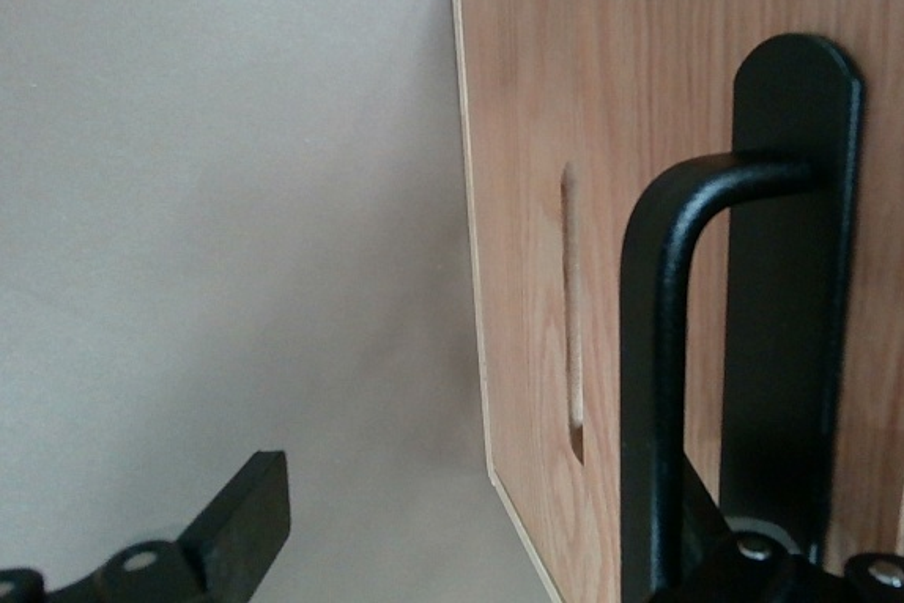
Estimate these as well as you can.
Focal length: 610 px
What move in the plane normal to the approach direction makes the tool tip face the black bar handle near (659, 367) head-on in centimeters?
right by 3.7 and up by 4.0

How far vertically does the top drawer near (662, 52) sit from the gripper's forward line, in the gripper's own frame in centimeters?
up by 9.9

What's the approach-axis offset to the top drawer near (662, 52) from the fingertips in centimeters?
0.9

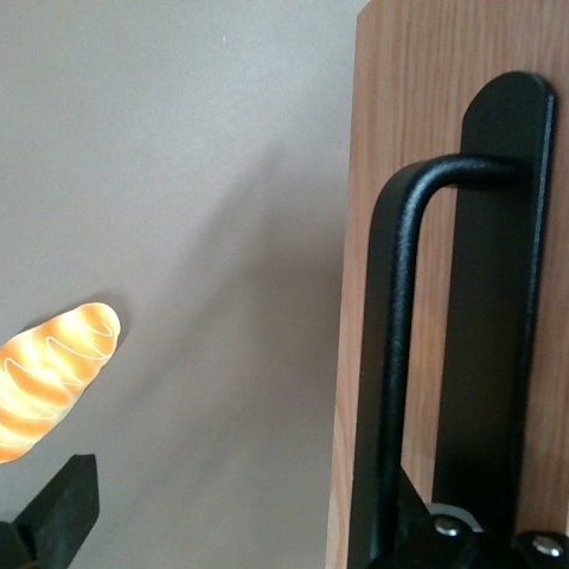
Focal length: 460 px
What move in the plane normal to the approach direction makes the tool tip face the handle near (402, 355) head-on in centimeters?
right by 4.2 and up by 4.8

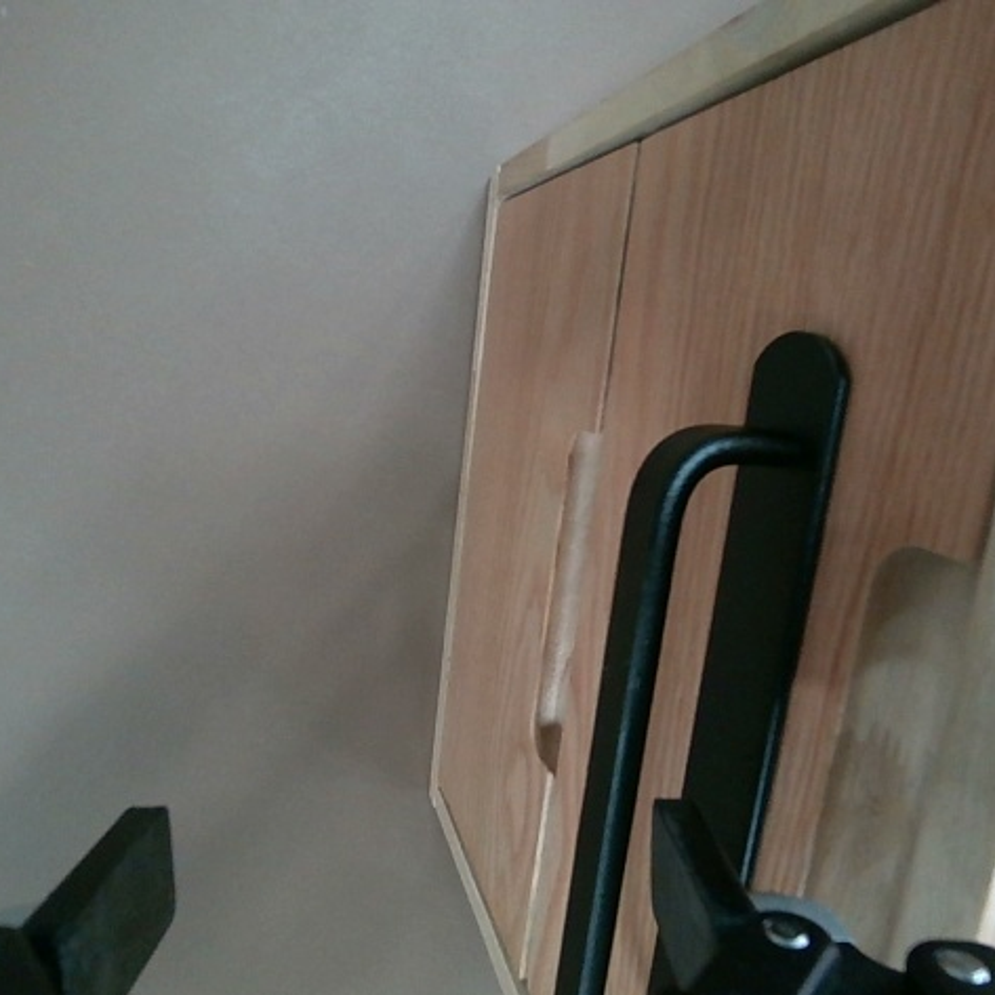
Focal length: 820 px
What move in the plane normal to the approach direction makes the tool tip face the black handle near (762, 653) head-on in centimeters?
right by 7.6 and up by 2.1

